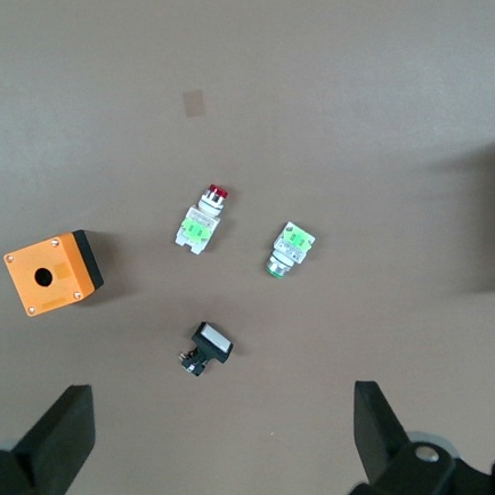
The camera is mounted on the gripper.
**Question:** If you stood behind the lens, would the red button seen at column 200, row 218 be on your right compared to the green switch seen at column 290, row 249?
**Answer:** no

**Question:** If the picture were reflected across its vertical centre line, is the red button seen at column 200, row 218 then to the left or right of the green switch seen at column 290, row 249?
**Answer:** right

**Question:** To slip past the box seen at column 53, row 272 without contact, should the gripper travel along the right or left part of the frame?
**Answer:** right

